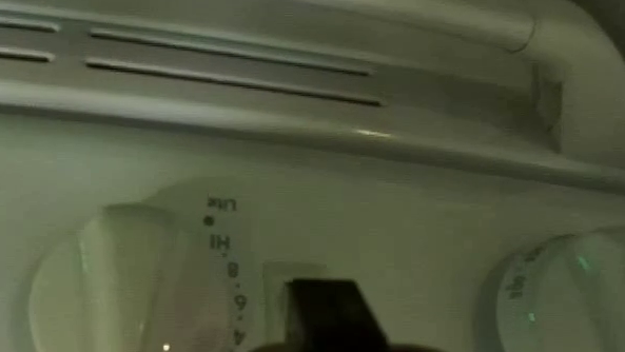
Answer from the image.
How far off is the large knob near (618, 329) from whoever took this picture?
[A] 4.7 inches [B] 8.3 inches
[B]
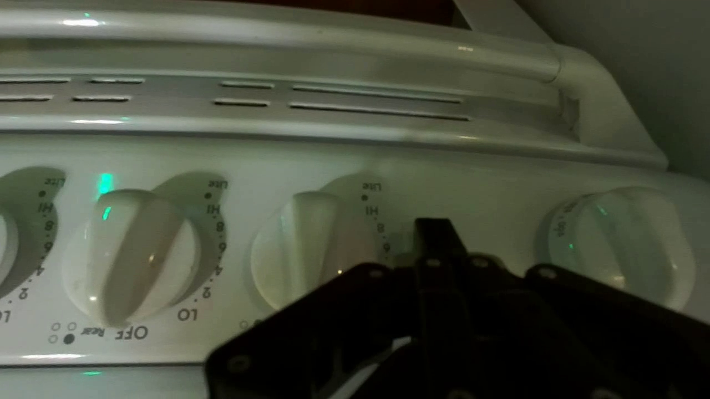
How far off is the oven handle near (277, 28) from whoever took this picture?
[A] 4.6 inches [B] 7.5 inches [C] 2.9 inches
[B]
